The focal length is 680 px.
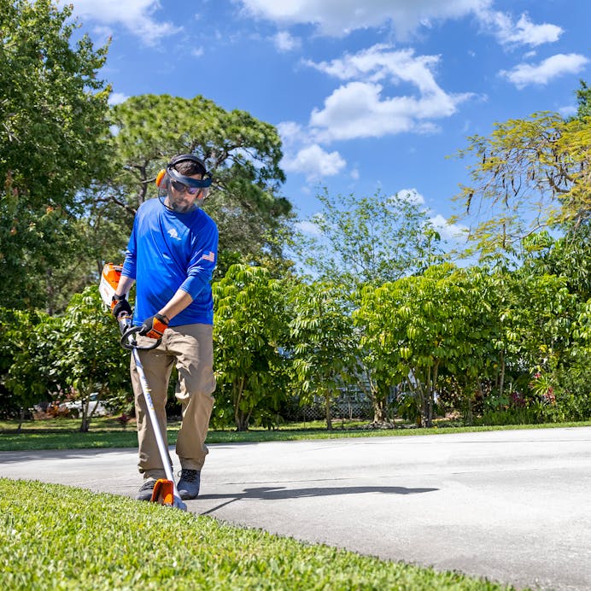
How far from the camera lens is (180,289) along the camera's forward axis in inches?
167

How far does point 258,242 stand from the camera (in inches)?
1054

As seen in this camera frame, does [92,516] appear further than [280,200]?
No

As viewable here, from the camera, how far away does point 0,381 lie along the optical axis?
683 inches

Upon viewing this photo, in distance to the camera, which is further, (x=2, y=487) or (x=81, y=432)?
(x=81, y=432)

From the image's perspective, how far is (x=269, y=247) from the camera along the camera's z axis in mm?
26750

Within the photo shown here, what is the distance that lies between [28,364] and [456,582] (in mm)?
15314

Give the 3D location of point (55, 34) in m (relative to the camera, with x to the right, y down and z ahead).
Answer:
(-7.01, -7.61, 19.78)

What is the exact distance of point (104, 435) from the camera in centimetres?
1337

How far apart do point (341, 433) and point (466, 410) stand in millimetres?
4566

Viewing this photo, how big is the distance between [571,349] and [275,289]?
620cm

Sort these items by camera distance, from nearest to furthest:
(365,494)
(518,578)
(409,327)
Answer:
(518,578), (365,494), (409,327)

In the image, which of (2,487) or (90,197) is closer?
(2,487)

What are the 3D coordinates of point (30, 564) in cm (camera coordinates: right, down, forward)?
(-86, 87, 220)

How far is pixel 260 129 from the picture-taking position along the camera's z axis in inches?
1061

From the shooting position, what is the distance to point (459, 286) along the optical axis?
1402 centimetres

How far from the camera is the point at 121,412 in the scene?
59.7ft

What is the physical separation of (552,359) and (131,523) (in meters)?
12.6

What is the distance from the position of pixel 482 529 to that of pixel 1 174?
16715 mm

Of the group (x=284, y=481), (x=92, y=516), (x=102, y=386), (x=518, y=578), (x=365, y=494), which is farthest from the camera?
(x=102, y=386)

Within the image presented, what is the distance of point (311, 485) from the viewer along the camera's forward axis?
4.85 meters

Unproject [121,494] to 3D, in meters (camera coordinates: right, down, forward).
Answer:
(-1.16, 1.33, 4.52)

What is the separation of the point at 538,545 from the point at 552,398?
11.7 metres
